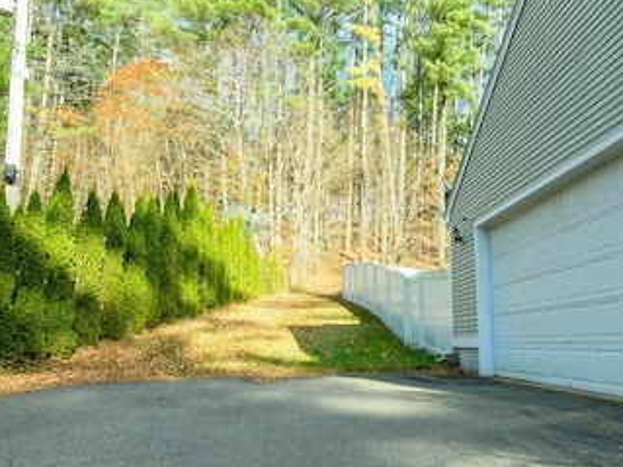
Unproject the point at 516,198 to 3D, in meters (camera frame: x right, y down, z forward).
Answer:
(2.76, -0.46, 6.62)

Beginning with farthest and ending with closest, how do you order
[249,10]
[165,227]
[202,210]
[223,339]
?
[249,10] → [202,210] → [165,227] → [223,339]

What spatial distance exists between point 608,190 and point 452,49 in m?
16.9

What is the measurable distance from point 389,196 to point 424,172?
2069mm

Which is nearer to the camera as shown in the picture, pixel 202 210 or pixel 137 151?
pixel 202 210

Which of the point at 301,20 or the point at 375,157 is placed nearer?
the point at 301,20

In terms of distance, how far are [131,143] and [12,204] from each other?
11812 millimetres

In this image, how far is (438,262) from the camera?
896 inches

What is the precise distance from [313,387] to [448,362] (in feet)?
12.0

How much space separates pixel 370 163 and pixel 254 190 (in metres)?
5.77

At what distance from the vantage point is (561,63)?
232 inches

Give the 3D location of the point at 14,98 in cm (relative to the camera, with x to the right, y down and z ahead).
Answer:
(-537, -244, 1038)

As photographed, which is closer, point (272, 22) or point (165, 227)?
point (165, 227)

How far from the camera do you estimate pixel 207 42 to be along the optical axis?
65.4 ft

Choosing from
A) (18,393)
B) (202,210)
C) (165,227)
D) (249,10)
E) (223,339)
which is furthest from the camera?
(249,10)

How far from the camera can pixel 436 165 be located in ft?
74.0

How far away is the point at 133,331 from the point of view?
1000cm

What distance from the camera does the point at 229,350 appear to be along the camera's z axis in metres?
9.08

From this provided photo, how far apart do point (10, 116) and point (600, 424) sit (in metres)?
10.6

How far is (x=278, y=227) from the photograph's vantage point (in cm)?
2242

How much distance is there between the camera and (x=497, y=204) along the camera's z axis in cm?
728

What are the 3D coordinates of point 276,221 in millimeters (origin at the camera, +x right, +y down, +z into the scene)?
(-1323, -432, 22171)

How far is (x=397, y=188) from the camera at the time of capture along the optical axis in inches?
923
